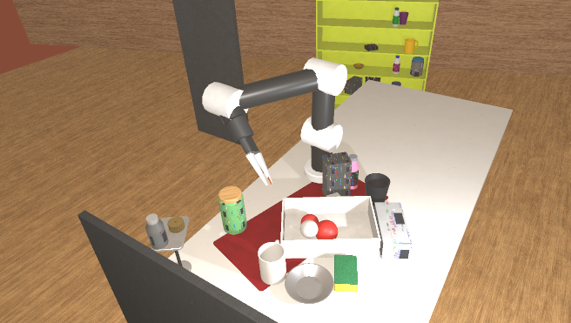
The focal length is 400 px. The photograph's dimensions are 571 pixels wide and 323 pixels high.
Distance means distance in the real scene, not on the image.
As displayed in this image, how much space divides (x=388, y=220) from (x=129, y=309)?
31.91 inches

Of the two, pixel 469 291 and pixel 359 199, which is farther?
pixel 469 291

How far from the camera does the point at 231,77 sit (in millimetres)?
2711

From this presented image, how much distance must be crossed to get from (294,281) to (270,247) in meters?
0.120

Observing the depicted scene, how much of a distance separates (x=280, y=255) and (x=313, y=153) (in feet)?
1.503

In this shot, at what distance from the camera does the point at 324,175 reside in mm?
1433

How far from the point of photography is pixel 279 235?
4.383 feet

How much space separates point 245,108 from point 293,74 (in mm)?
200

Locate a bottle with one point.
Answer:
[156, 232]

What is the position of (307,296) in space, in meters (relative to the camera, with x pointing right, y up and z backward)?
(0.064, -0.380, -1.137)

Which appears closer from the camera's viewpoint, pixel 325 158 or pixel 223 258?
pixel 223 258

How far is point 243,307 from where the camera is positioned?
2.444 ft

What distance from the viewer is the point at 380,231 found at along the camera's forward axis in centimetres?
123.8

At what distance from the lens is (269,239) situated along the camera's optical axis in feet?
4.340

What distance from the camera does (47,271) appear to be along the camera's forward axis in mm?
2138

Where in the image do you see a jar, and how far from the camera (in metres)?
(232, 210), 1.281 metres

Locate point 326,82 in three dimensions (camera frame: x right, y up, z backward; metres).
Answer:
(0.137, 0.261, -1.312)

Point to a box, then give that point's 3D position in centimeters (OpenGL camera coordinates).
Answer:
(336, 174), at (17.8, -4.5, -139.2)

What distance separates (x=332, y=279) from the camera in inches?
45.40

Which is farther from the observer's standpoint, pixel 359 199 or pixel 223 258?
pixel 359 199
